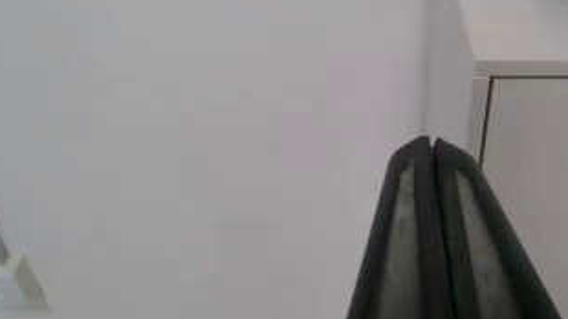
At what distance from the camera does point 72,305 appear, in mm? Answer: 854 millimeters
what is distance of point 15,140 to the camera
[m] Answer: 0.692 meters
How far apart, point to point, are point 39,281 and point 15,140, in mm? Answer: 230 millimeters
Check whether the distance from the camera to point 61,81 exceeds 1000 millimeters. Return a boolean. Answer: false
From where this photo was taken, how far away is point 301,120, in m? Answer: 0.632 meters
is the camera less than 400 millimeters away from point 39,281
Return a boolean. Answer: false
